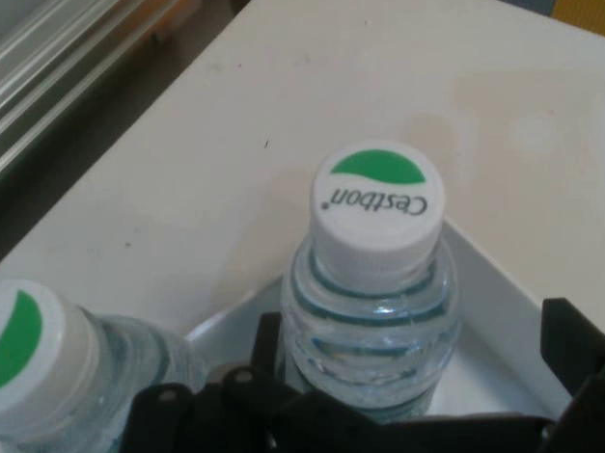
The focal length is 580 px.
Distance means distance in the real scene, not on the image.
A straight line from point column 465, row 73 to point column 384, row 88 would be 0.057 m long.
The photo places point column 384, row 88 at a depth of 0.412 m.
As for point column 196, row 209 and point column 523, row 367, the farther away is point column 196, row 209.
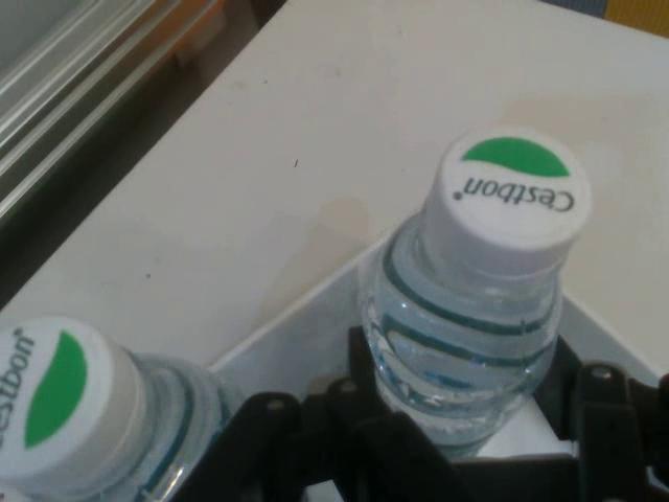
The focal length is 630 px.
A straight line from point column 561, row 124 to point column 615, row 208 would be 0.064 m long.
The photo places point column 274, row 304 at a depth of 0.341 m.
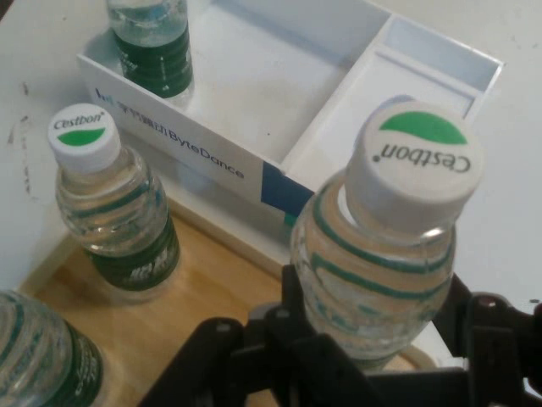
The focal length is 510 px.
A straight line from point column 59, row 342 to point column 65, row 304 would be 0.140 m long.
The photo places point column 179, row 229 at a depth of 0.436 m.
